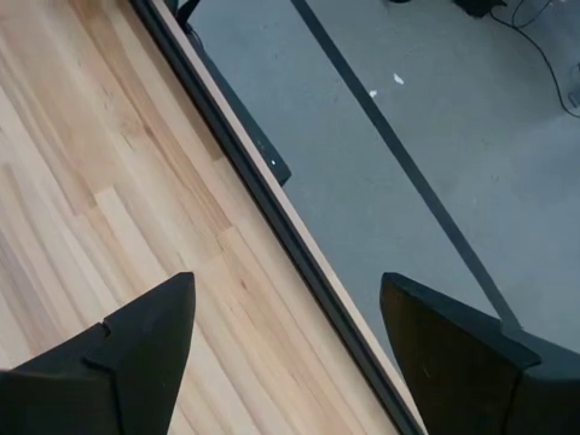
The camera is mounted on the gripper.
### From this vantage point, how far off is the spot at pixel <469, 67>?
Depth: 208.7 cm.

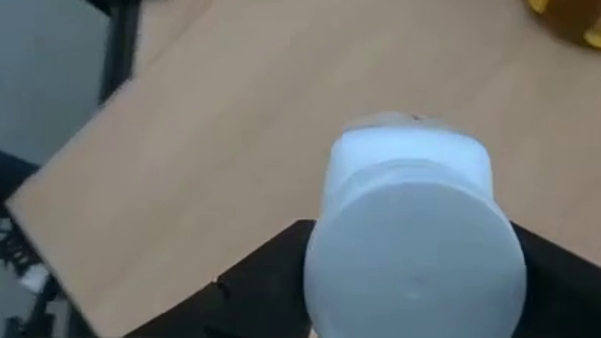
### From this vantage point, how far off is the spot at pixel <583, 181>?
Depth: 17.0 cm.

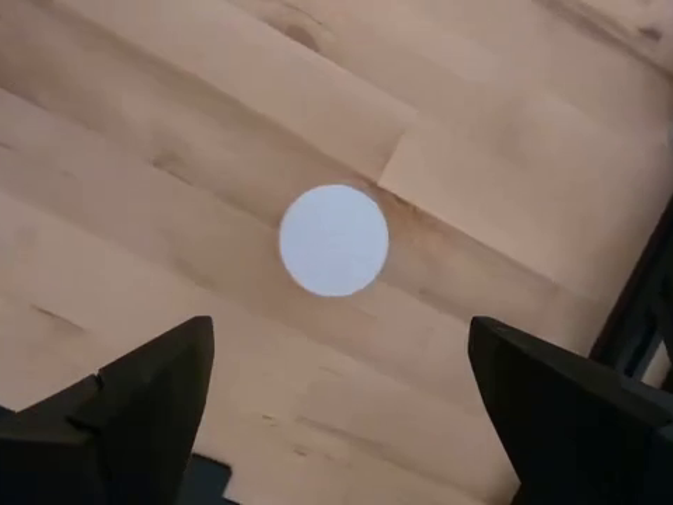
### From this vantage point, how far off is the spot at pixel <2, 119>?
Depth: 21.2 cm.

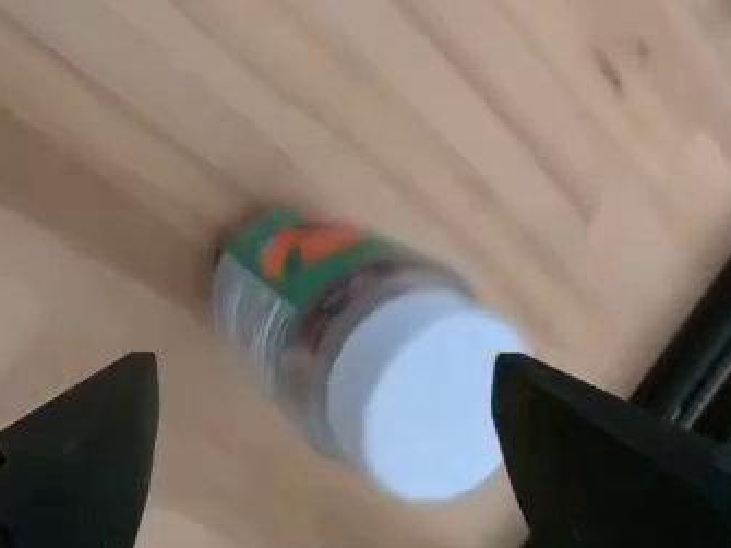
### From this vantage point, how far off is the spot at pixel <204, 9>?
Depth: 23.4 cm.

